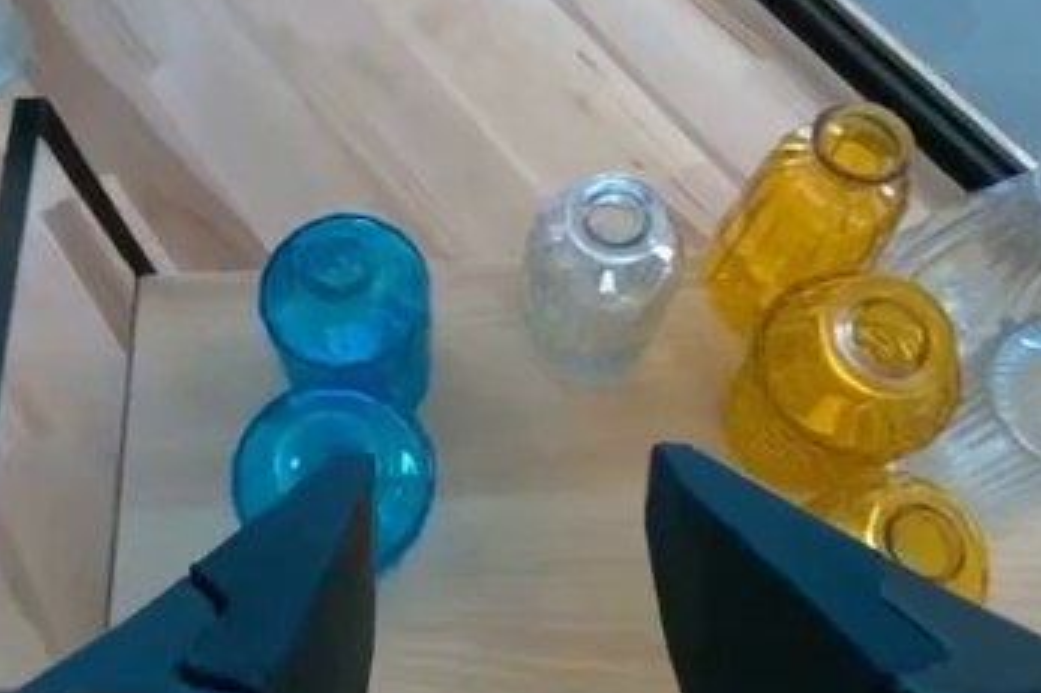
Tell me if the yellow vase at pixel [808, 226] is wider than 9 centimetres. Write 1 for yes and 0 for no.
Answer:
0
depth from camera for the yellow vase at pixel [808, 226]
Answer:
36.8 centimetres
